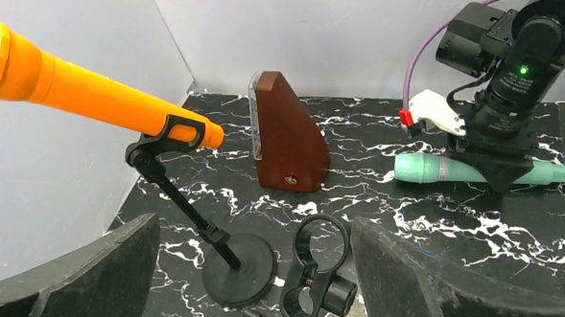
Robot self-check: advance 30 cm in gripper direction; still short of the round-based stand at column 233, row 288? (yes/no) no
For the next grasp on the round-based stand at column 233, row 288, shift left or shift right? left
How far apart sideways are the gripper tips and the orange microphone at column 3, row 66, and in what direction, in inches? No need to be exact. left by 6 in
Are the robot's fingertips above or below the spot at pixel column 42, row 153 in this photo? below
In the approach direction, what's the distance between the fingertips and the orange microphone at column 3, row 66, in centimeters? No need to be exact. ~11 cm
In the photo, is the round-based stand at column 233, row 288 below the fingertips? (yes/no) yes
